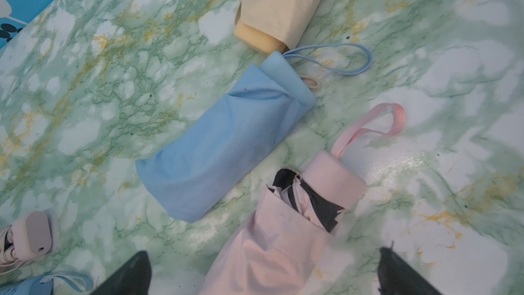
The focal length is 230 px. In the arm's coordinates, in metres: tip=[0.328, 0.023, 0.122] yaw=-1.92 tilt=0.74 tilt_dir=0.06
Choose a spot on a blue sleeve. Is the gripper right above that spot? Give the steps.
Blue sleeve: pixel (226, 143)
Spot straight below the gripper: (290, 234)
Gap right in the picture ~ -0.051 m
Gap up in the picture ~ 0.059 m
Picture right, in the arm's axes = (cos(yaw), sin(yaw)) = (cos(-1.92), sin(-1.92)) = (-0.342, -0.940)
Picture up, in the arm's axes = (-sin(yaw), cos(yaw)) = (0.940, -0.342)
Move = gap right * picture right + gap up * picture up = -0.051 * (-0.342, -0.940) + 0.059 * (0.940, -0.342) = (0.073, 0.028) m
Goal = tip + move = (0.328, 0.023) + (0.073, 0.028) = (0.401, 0.051) m
Distance to move = sqrt(0.073**2 + 0.028**2) = 0.078 m
Lined up (within 0.02 m)? 0.078 >= 0.02, so no
